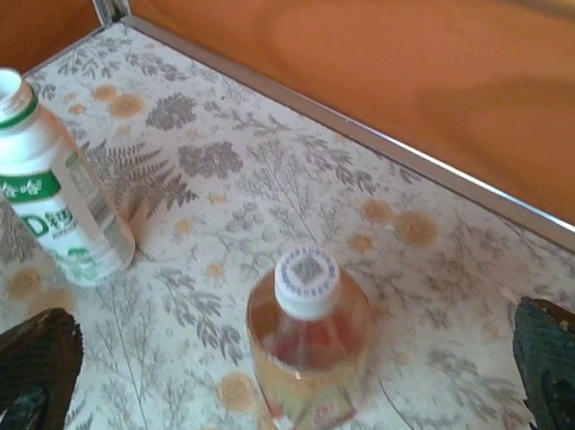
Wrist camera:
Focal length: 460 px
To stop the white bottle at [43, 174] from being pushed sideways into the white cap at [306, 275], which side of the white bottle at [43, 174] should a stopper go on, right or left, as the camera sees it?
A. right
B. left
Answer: A
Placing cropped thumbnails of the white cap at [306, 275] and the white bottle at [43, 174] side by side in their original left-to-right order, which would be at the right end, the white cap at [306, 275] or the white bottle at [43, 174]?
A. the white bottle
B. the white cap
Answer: B
